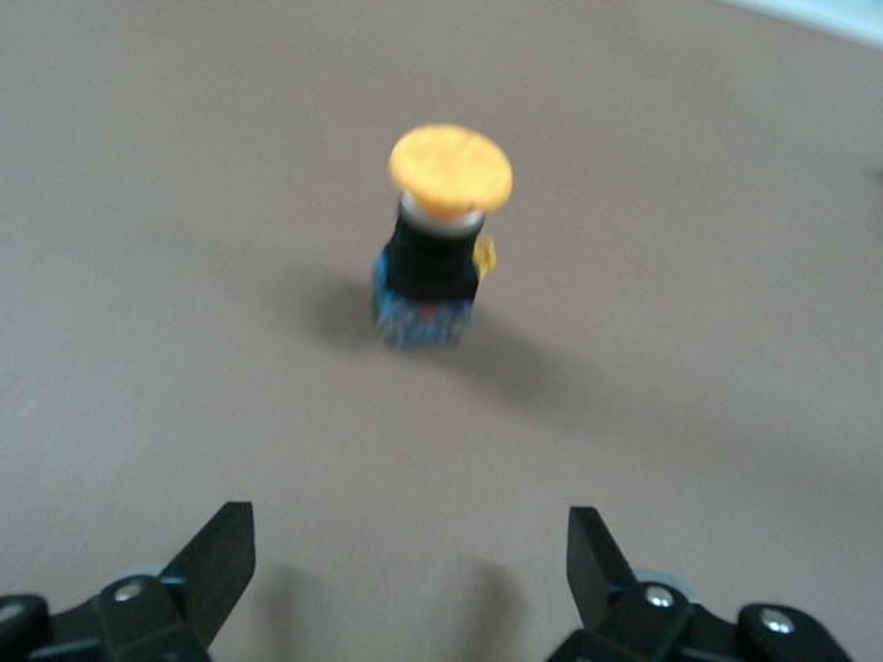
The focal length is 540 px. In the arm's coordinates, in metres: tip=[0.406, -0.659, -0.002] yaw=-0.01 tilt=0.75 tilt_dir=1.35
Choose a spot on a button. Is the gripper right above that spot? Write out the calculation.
Button: pixel (436, 235)
Spot straight below the gripper: (411, 542)
Error right in the image ≈ 0.000 m
Error up in the image ≈ 0.080 m
Image right, in the arm's axes = (cos(yaw), sin(yaw)) = (cos(-0.01), sin(-0.01)) = (1.000, -0.010)
Image up, in the arm's axes = (-sin(yaw), cos(yaw)) = (0.010, 1.000)
Move = error right × image right + error up × image up = 0.000 × (1.000, -0.010) + 0.080 × (0.010, 1.000) = (0.001, 0.080) m
Target = tip + move = (0.406, -0.659) + (0.001, 0.080) = (0.407, -0.579) m
Length of the move = √(0.001² + 0.080²) = 0.080 m
Lined up (within 0.02 m)? 0.080 ≥ 0.02, so no
